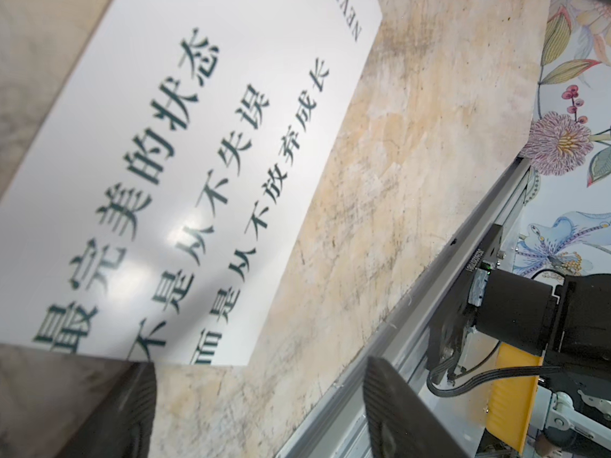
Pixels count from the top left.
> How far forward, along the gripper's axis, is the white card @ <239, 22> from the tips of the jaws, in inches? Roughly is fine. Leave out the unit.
2
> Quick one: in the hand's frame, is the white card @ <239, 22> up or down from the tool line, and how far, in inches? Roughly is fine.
up: 3
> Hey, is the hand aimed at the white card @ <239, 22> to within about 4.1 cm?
no
